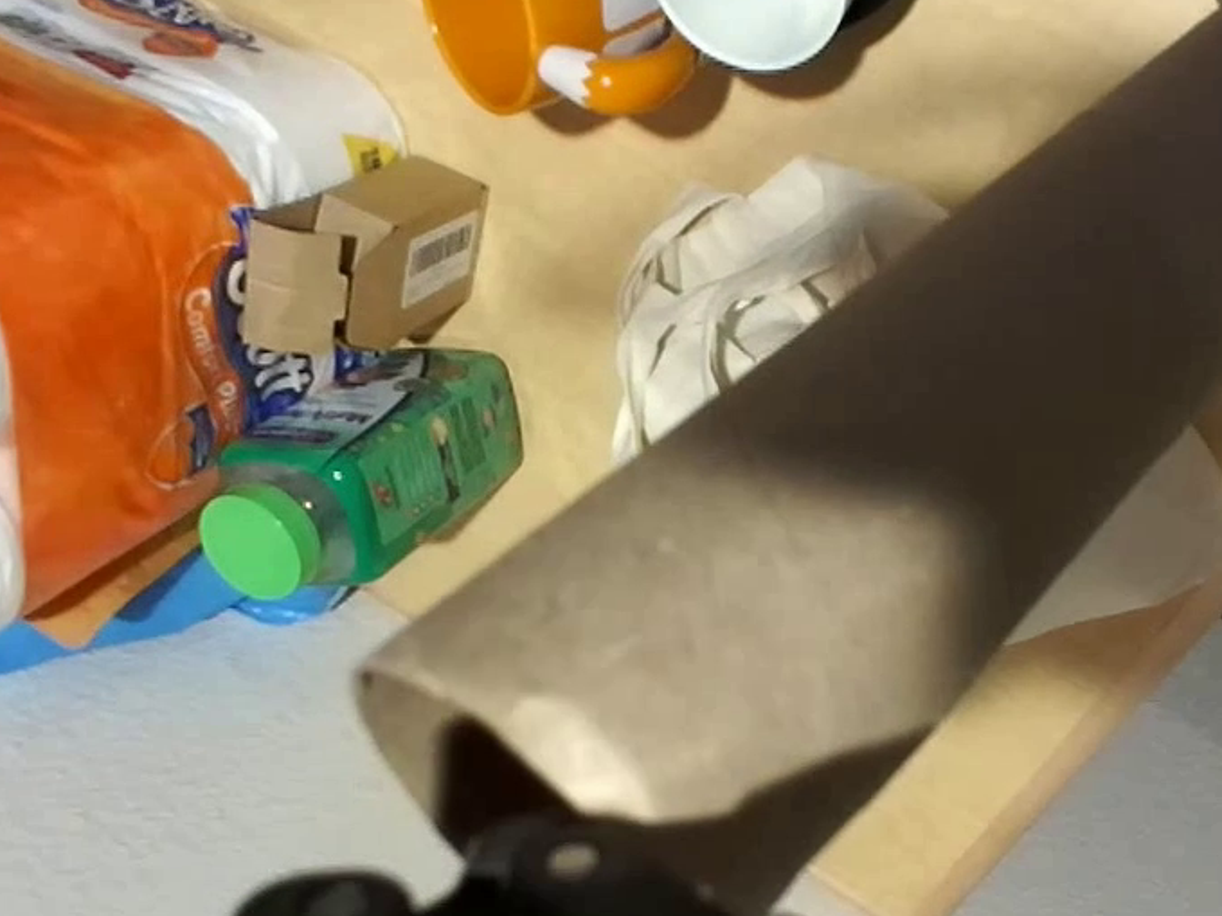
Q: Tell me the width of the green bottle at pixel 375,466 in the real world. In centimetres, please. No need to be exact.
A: 10
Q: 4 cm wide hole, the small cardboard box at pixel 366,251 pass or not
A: No.
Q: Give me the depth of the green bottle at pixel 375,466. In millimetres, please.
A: 678
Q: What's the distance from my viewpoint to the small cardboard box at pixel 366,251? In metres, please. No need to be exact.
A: 0.66
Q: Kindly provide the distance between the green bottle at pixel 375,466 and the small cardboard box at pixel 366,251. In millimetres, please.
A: 108
